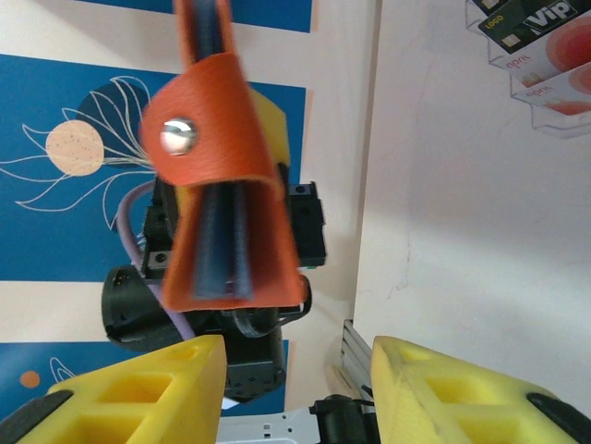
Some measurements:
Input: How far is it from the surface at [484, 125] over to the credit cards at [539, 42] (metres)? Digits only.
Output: 0.158
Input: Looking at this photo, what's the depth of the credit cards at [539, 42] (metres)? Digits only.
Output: 0.249
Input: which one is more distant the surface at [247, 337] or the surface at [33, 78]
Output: surface at [33, 78]
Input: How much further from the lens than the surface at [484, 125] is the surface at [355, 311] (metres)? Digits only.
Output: 0.357
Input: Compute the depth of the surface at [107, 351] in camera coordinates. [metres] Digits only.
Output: 0.733
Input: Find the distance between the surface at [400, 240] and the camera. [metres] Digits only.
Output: 0.583
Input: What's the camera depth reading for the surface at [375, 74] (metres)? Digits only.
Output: 0.721
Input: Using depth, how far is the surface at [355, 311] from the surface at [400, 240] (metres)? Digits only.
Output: 0.237
